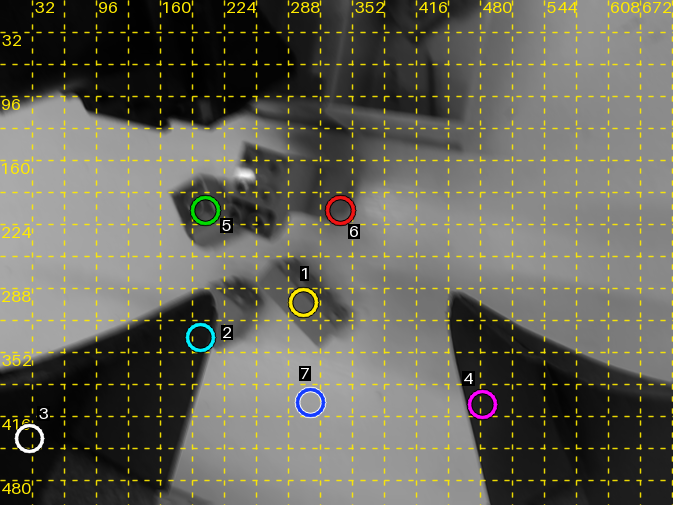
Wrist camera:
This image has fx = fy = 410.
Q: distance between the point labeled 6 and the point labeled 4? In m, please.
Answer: Roughly 0.201 meters.
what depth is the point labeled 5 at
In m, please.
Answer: The depth is 0.306 meters.
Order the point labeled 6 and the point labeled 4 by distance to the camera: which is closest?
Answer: the point labeled 4
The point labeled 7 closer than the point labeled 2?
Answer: Nope
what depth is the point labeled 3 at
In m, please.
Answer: Approximately 0.064 meters.
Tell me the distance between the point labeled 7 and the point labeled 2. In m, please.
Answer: They're about 0.198 meters apart.
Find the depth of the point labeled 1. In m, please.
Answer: 0.276 meters.
